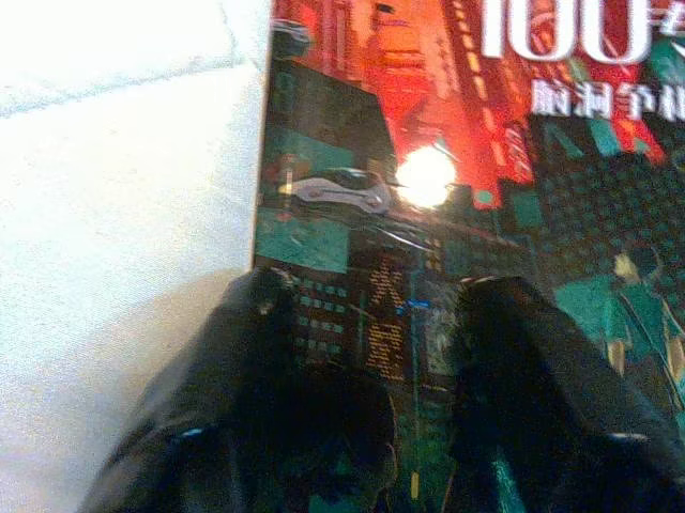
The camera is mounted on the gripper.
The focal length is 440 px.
If I'm looking through this camera, how far away is point (x=148, y=254)?
A) 9.6 cm
B) 14.3 cm
C) 6.5 cm
D) 21.2 cm
Answer: A)
Compare the depth of point (x=432, y=478) and point (x=612, y=121); which is closer to the camera?
A) point (x=612, y=121)
B) point (x=432, y=478)
Answer: B)
What's the distance from my viewpoint to point (x=444, y=60)?
A) 45.0 cm
B) 11.7 cm
C) 6.0 cm
D) 23.0 cm
Answer: B)
dist point (x=432, y=478) to point (x=444, y=60)?
A) 22.4 cm
B) 2.2 cm
C) 4.8 cm
D) 10.4 cm
Answer: D)
